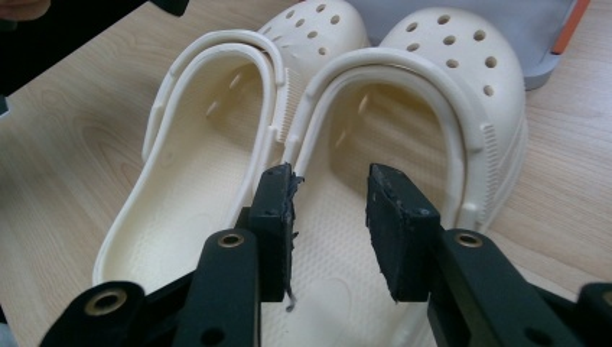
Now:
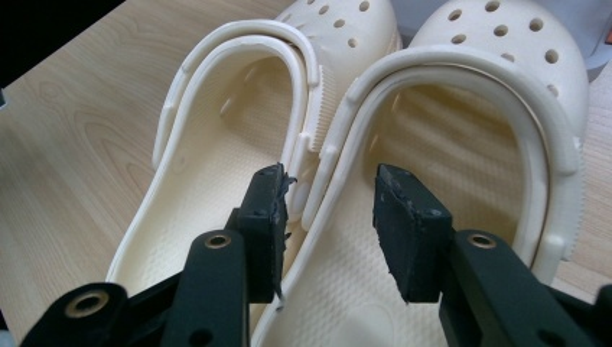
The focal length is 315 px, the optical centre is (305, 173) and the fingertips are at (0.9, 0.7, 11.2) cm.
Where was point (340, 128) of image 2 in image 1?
[300, 120]
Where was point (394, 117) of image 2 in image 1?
[362, 117]
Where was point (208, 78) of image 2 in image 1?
[193, 81]
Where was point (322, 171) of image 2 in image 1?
[286, 158]
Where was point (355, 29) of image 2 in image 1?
[326, 39]
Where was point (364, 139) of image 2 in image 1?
[324, 130]
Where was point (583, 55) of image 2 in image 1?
[521, 62]
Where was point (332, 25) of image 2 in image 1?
[306, 36]
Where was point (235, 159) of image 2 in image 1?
[219, 156]
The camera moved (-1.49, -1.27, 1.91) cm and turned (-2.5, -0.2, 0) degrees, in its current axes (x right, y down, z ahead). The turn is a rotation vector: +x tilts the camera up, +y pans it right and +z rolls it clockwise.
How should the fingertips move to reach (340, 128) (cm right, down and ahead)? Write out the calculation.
In image 1: (300, 120)
Lens distortion: small
Without the rotation = (300, 120) rotated by (2.5, 0.2, 0) degrees = (301, 106)
Parallax in x = 301 - 340 = -39 px
Pixels from centre = 301 - 305 = -4 px
Depth = (focal length × move right - pixels from centre × move ahead) / parallax = (315 × (-1.49) - (-4) × 1.91) / (-39) = (-469.35 - (-7.64)) / (-39) = -461.71 / (-39) = 11.8 cm
Right of the camera = (x - centre x) × depth / focal length = (340 - 305) × 11.8 / 315 = 1.3 cm
Down from the camera = (y - centre y) × depth / focal length = (128 - 173) × 11.8 / 315 = -1.7 cm
Offset = (right, down, depth) - fingertips = (1.3, -1.7, 11.8) - (0.9, 0.7, 11.2) = (0.4, -2.4, 0.6) cm
Would closing now pinch that exact spot? no
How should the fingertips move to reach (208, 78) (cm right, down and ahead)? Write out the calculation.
In image 1: (193, 81)
Lens distortion: small
Without the rotation = (193, 81) rotated by (2.5, 0.2, 0) degrees = (193, 66)
Parallax in x = 193 - 208 = -15 px
Pixels from centre = 193 - 305 = -112 px
Depth = (focal length × move right - pixels from centre × move ahead) / parallax = (315 × (-1.49) - (-112) × 1.91) / (-15) = (-469.35 - (-213.92)) / (-15) = -255.43 / (-15) = 17.0 cm
Right of the camera = (x - centre x) × depth / focal length = (208 - 305) × 17.0 / 315 = -5.2 cm
Down from the camera = (y - centre y) × depth / focal length = (78 - 173) × 17.0 / 315 = -5.1 cm
Offset = (right, down, depth) - fingertips = (-5.2, -5.1, 17.0) - (0.9, 0.7, 11.2) = (-6.1, -5.8, 5.8) cm
Would closing now pinch that exact spot? no
